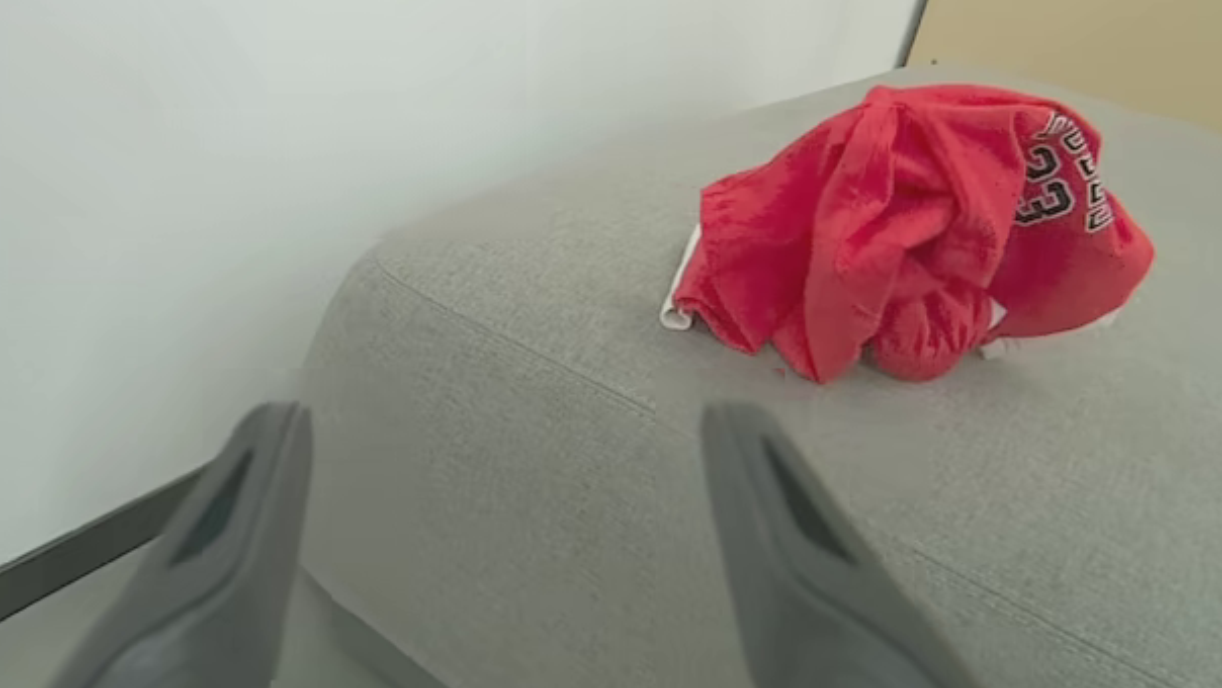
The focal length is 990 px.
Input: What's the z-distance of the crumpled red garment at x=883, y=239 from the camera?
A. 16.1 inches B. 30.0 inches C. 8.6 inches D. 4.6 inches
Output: A
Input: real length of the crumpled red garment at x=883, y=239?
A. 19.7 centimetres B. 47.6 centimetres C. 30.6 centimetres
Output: A
